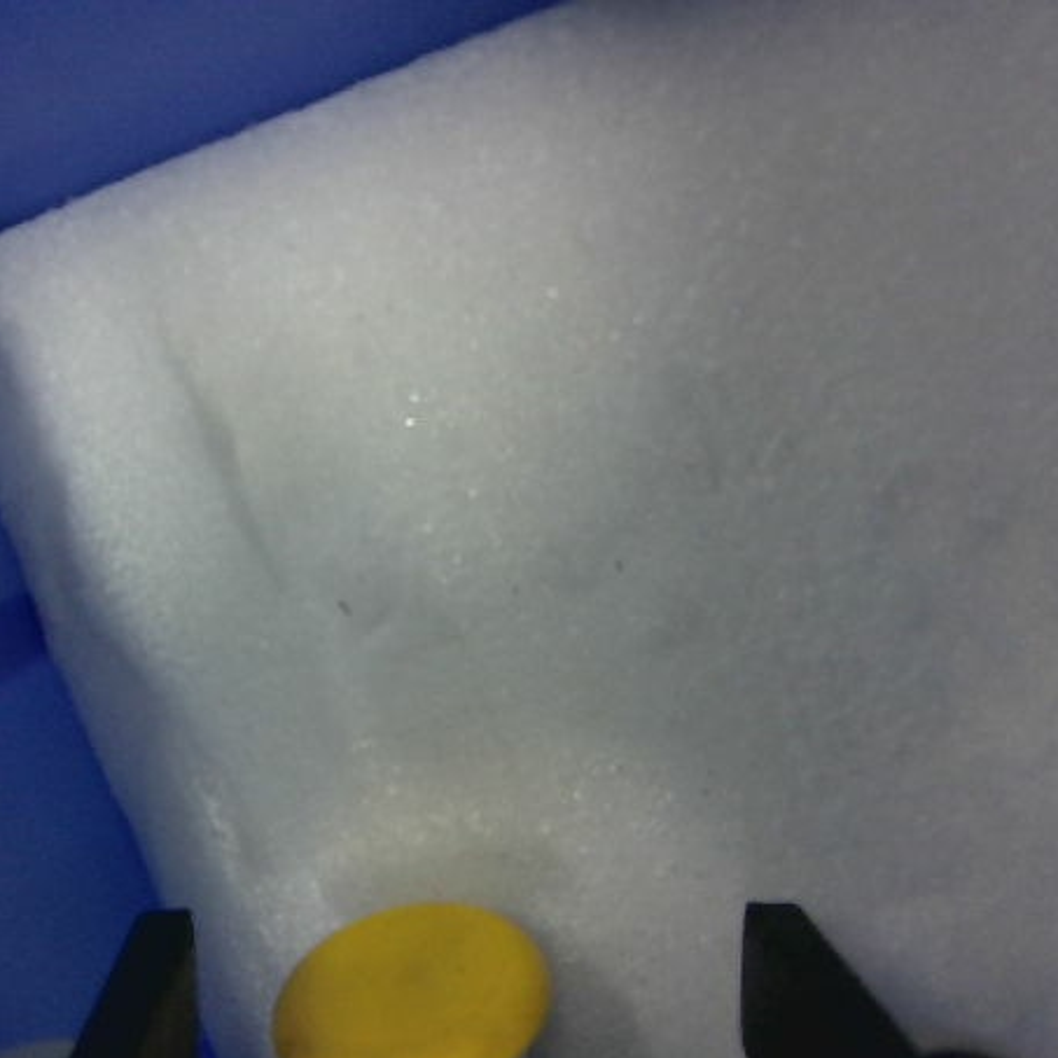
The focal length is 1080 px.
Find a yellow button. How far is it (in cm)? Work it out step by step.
Location: (405, 1014)
Endpoints: (276, 1010), (547, 1010)
Span in the image = 547 - 276 = 271 px
Physical span ≈ 3.8 cm
Distance from the camera = focal length · physical span / span in the image = 1080 · 3.8 / 271 = 15.1 cm
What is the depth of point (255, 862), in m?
0.173
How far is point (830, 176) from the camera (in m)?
0.138
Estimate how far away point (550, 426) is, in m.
0.151
